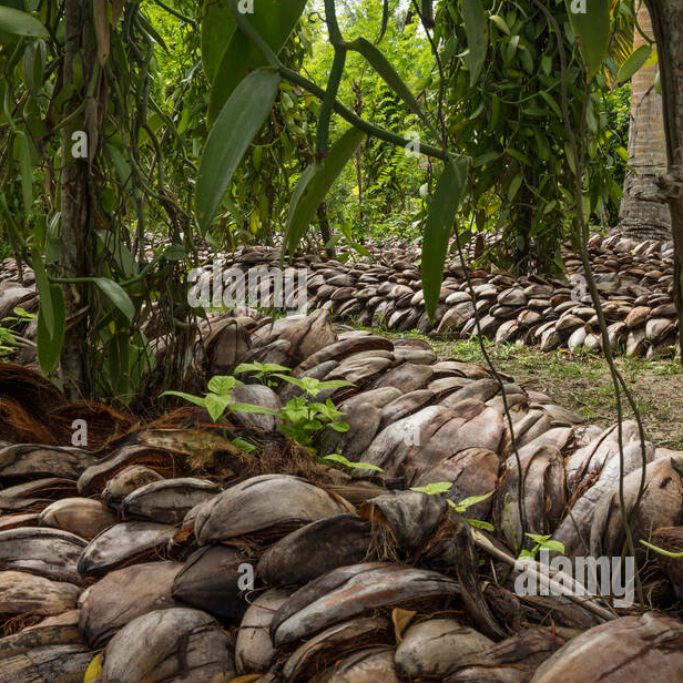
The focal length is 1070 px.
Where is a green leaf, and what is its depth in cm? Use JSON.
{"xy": [232, 139], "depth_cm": 95.0}
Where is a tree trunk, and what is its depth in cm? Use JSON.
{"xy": [78, 171], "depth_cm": 226.8}
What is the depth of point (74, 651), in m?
1.50
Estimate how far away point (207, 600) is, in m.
1.51
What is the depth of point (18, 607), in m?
1.57
